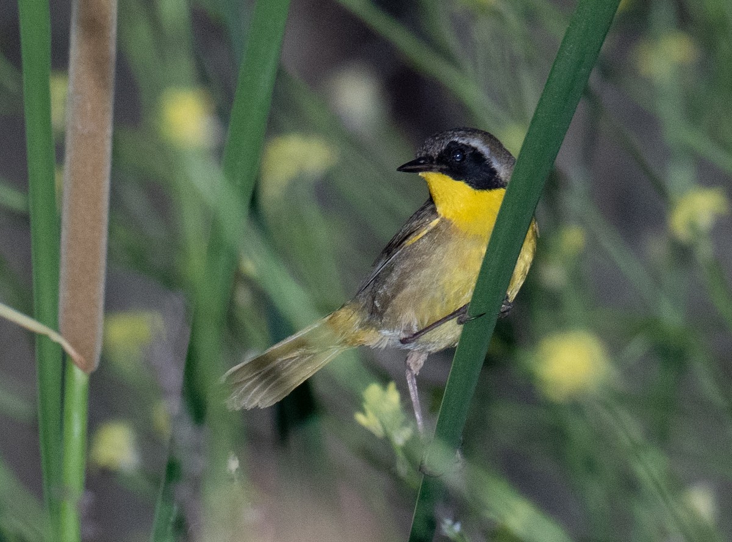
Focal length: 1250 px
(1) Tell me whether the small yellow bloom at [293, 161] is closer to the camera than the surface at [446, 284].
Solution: no
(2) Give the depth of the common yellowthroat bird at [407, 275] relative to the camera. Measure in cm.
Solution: 37.7cm
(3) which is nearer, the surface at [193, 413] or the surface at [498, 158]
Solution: the surface at [193, 413]
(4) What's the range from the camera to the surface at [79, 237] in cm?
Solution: 31.1cm
